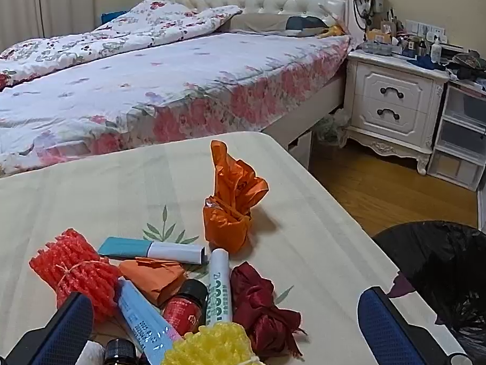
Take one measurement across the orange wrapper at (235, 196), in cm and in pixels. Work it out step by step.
True span: about 8.0 cm
Endpoints: (229, 251), (240, 160)
Span in pixels = sqrt((240 - 229)^2 + (251 - 160)^2) = 92 px
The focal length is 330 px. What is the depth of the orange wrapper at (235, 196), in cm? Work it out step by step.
Distance from the camera = focal length * true span / span in pixels = 330 * 8.0 / 92 = 28.7 cm
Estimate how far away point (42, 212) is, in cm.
32.2
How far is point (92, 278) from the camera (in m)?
0.195
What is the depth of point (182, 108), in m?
0.729
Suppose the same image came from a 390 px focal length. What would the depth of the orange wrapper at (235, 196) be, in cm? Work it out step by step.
Distance from the camera = focal length * true span / span in pixels = 390 * 8.0 / 92 = 33.9 cm
